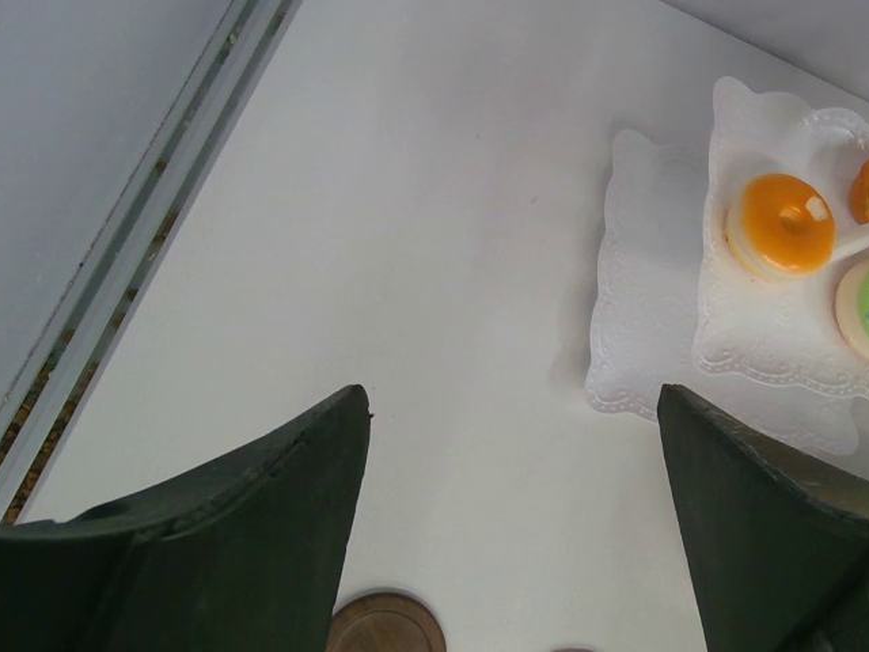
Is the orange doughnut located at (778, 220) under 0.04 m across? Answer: No.
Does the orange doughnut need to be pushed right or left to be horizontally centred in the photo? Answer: left
